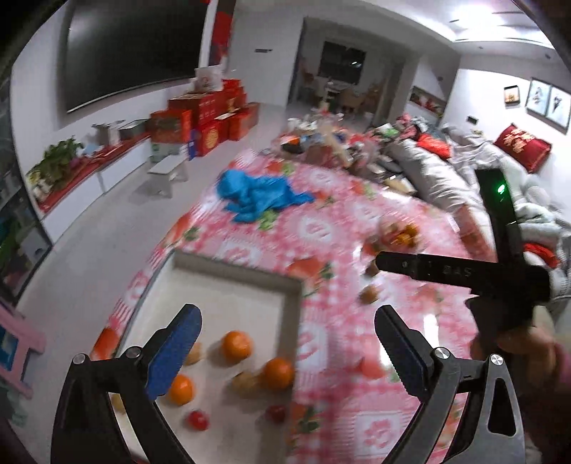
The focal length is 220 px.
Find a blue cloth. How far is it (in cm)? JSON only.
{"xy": [256, 196], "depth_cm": 45.8}
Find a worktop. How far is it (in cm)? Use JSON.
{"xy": [342, 228], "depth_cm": 48.0}
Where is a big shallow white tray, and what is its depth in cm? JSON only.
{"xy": [228, 285], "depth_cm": 32.1}
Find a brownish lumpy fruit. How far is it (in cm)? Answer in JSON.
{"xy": [244, 382], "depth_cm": 20.7}
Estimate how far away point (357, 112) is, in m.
4.222
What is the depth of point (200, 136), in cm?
170.9
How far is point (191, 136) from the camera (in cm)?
166.3
